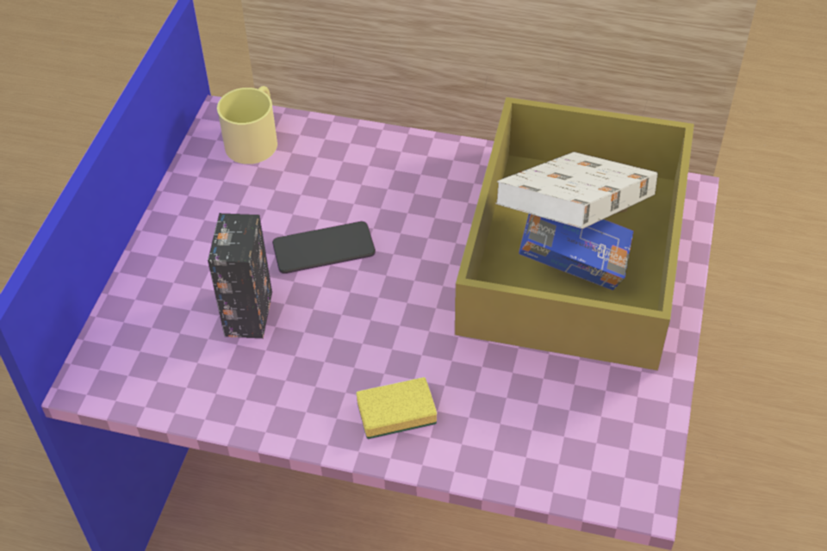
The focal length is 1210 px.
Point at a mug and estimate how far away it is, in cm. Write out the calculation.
Position in the image: (249, 135)
Opposite edges: (241, 89), (255, 162)
Span in pixels = √((255 - 241)² + (162 - 89)²) = 74 px
Physical span ≈ 12.6 cm
Depth = focal length · physical span / span in pixels = 1210 · 12.6 / 74 = 206.0 cm
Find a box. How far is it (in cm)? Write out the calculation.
Position in the image: (579, 249)
Opposite edges: (526, 223), (626, 261)
Span in pixels = √((626 - 526)² + (261 - 223)²) = 107 px
Physical span ≈ 16.0 cm
Depth = focal length · physical span / span in pixels = 1210 · 16.0 / 107 = 180.9 cm
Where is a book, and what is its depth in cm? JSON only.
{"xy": [576, 189], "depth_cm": 171.4}
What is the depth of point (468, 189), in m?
1.977
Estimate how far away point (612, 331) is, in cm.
169.3
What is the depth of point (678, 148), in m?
1.927
